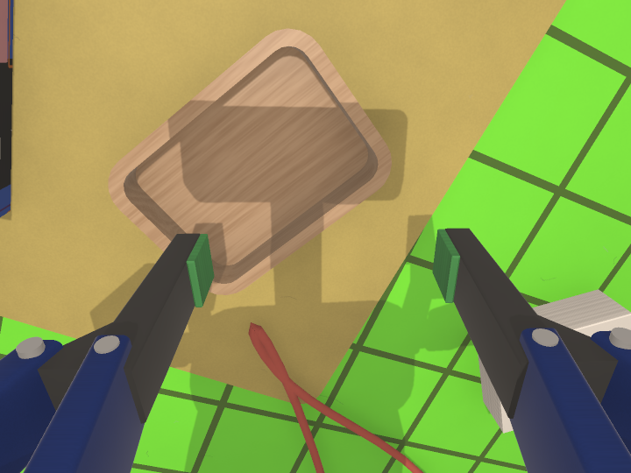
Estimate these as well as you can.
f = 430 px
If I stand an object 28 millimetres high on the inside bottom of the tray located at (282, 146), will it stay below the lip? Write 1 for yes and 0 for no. 0
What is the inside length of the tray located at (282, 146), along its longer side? 73 millimetres
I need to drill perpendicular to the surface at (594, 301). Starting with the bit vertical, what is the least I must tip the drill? 90°
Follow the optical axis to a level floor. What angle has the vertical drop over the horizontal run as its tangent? 66°
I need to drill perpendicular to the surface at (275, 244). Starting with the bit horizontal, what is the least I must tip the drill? 1°
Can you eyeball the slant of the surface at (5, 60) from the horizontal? 90°
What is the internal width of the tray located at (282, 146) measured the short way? 51 millimetres
